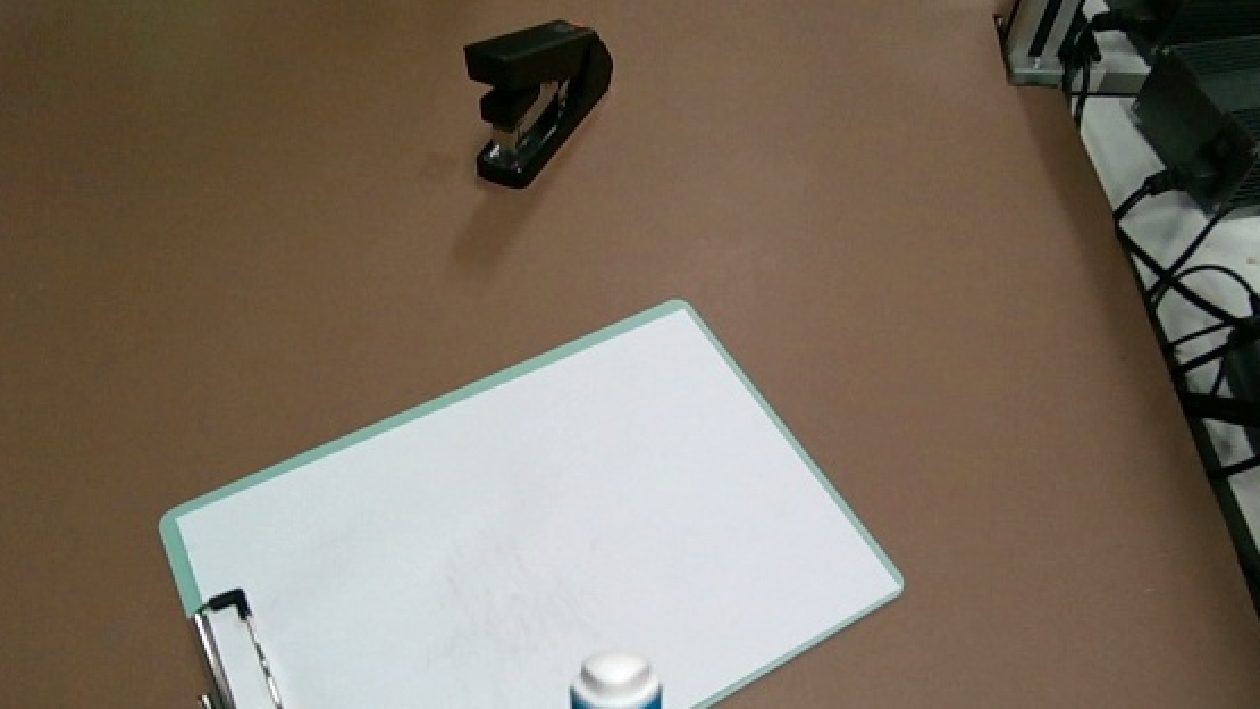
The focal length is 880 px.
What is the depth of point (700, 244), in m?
0.565
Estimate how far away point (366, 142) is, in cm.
61.0
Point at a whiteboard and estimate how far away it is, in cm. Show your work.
Pixel: (611, 494)
Opposite edges: (281, 686), (810, 463)
Apparent span = √((810 − 281)² + (686 − 463)²) = 574 px
Real span ≈ 28.1 cm
Depth = focal length × real span ÷ apparent span = 880 × 28.1 ÷ 574 = 43.1 cm
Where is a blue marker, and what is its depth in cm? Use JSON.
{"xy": [616, 691], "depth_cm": 15.1}
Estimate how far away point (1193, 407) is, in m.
0.507
